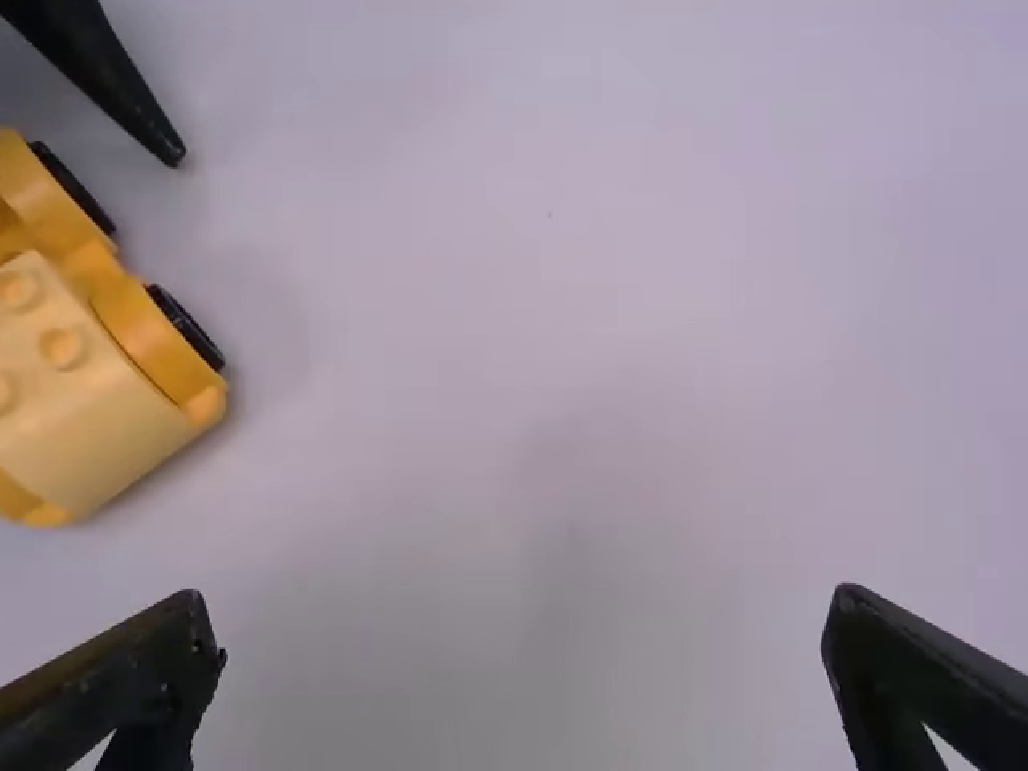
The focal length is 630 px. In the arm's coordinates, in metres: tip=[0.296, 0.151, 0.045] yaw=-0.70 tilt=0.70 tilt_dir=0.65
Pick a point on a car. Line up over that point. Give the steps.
Car: pixel (81, 378)
Where the gripper would land: (465, 586)
Offset right in the picture ≈ -0.087 m
Offset up in the picture ≈ 0.046 m
Picture right, in the arm's axes = (cos(yaw), sin(yaw)) = (cos(-0.70), sin(-0.70)) = (0.765, -0.644)
Picture up, in the arm's axes = (-sin(yaw), cos(yaw)) = (0.644, 0.765)
Move = offset right × picture right + offset up × picture up = -0.087 × (0.765, -0.644) + 0.046 × (0.644, 0.765) = (-0.037, 0.091) m
Target = tip + move = (0.296, 0.151) + (-0.037, 0.091) = (0.259, 0.242) m
Distance to move = √((-0.037)² + 0.091²) = 0.098 m
Lined up before moving (within 0.02 m)? 0.098 ≥ 0.02, so no
